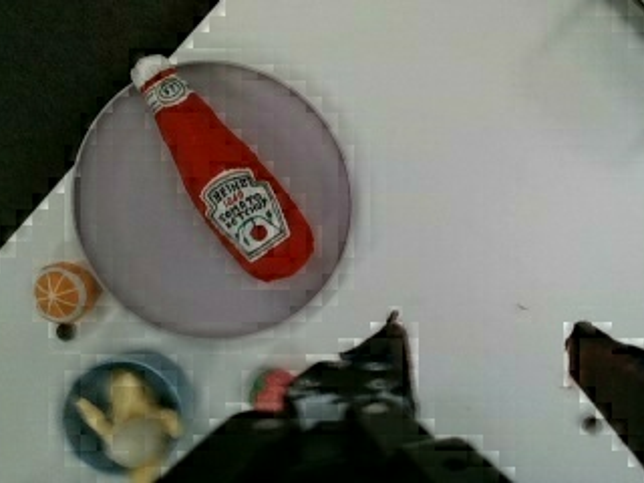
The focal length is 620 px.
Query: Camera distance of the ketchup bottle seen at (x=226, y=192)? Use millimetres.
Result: 541
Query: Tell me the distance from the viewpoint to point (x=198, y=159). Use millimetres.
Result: 543
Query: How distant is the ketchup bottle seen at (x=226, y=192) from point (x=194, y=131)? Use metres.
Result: 0.059
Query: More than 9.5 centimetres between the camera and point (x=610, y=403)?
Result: yep
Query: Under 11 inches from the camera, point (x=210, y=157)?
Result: nope
